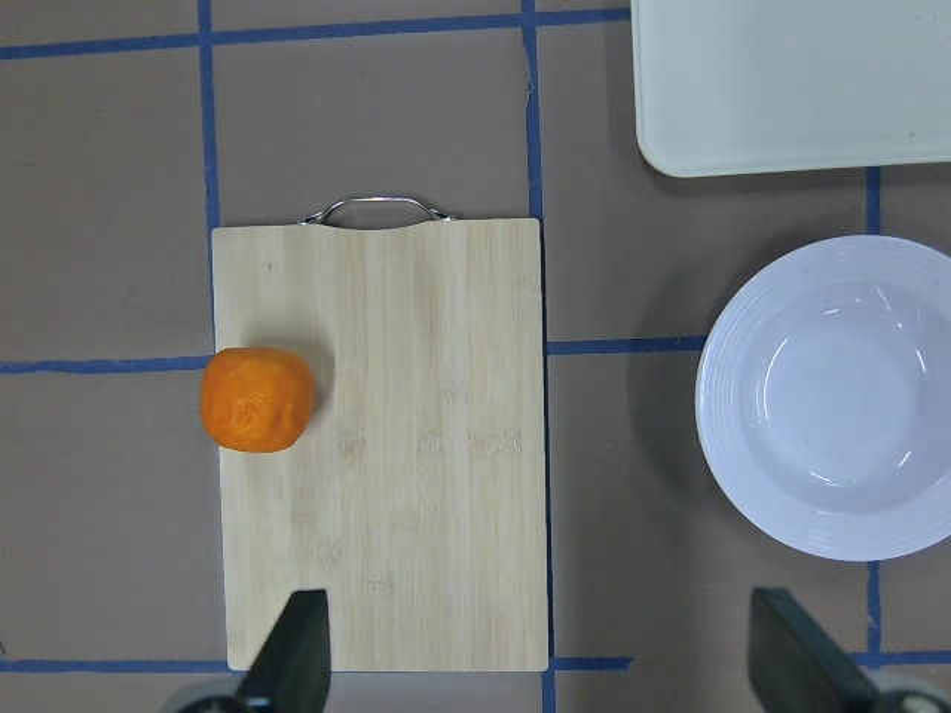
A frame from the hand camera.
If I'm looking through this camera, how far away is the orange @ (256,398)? 44.2 cm
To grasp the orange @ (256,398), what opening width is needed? 7.4 cm
